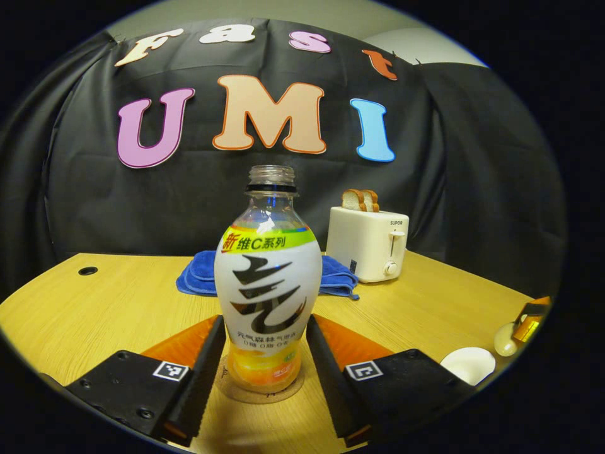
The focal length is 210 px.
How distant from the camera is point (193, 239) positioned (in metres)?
0.521

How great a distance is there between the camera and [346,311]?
0.296 m

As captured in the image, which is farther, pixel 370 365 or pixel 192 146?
pixel 192 146

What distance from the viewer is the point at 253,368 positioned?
0.111 meters

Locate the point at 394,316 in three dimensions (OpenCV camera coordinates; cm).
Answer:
(15.9, 16.2, 27.7)

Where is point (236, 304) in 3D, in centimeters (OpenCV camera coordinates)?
(-3.4, 4.7, 9.7)

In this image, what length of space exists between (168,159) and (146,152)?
8.5 cm

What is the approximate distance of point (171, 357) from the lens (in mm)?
68

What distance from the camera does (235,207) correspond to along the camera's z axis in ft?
1.790

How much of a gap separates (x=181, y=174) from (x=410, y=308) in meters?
0.651

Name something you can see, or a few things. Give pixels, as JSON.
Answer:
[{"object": "round coaster", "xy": [261, 396]}, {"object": "teacup", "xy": [467, 364]}, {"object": "uncapped water bottle", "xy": [267, 284]}]

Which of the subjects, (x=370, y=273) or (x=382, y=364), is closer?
(x=382, y=364)

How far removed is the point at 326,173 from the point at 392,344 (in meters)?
0.554

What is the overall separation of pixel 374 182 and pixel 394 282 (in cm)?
42.6

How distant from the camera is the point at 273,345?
105 millimetres

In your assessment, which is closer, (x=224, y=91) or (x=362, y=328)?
(x=362, y=328)

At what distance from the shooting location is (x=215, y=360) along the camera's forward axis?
0.092 meters

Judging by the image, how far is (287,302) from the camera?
0.098 metres
